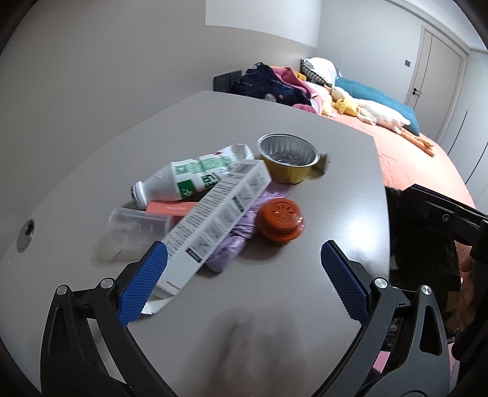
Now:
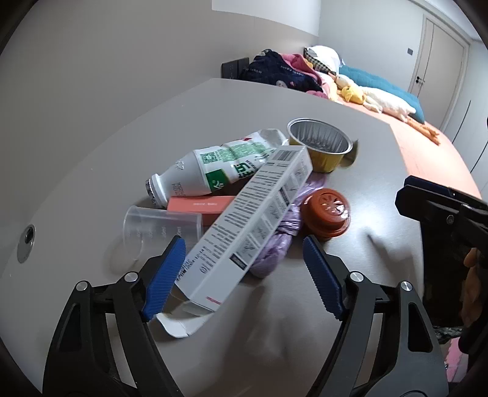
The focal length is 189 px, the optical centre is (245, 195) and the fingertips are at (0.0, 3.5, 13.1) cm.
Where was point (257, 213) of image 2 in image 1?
[210, 216]
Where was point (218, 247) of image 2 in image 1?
[178, 242]
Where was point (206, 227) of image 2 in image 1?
[173, 226]
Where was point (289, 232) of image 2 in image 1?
[243, 235]
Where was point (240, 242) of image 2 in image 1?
[195, 238]
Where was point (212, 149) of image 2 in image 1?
[186, 162]
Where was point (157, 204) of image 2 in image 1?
[139, 206]
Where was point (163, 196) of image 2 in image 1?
[143, 200]
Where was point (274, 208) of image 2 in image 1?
[228, 213]
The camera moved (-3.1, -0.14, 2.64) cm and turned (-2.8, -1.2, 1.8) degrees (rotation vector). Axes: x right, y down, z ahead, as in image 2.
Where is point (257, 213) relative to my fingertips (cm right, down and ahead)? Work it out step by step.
Match in image 1: (210, 216)
Lens distortion: small
Without the rotation = (210, 216) rotated by (2.8, 1.2, -1.8) degrees = (215, 208)
Disparity in x = 215 - 257 = -42 px
Pixels from centre = 215 - 245 = -30 px
Depth = (focal length · move right - pixels from centre · move ahead) / disparity = (189 · (-3.1) - (-30) · 2.64) / (-42) = (-585.9 - (-79.2)) / (-42) = -506.7 / (-42) = 12.1 cm
Right of the camera = (x - centre x) · depth / focal length = (257 - 245) · 12.1 / 189 = 0.8 cm
Down from the camera = (y - centre y) · depth / focal length = (213 - 195) · 12.1 / 189 = 1.2 cm
Offset = (right, down, depth) - fingertips = (0.8, 1.2, 12.1) - (0.0, 3.5, 13.1) = (0.8, -2.3, -1.0) cm
Between the fingers? no
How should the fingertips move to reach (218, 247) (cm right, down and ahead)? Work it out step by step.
Match in image 1: (178, 242)
Lens distortion: too large to triangulate
Depth ≈ 11.1 cm
Right of the camera = (x - centre x) · depth / focal length = (218 - 245) · 11.1 / 189 = -1.6 cm
Down from the camera = (y - centre y) · depth / focal length = (247 - 195) · 11.1 / 189 = 3.1 cm
Offset = (right, down, depth) - fingertips = (-1.6, 3.1, 11.1) - (0.0, 3.5, 13.1) = (-1.6, -0.4, -2.0) cm
Between the fingers? yes
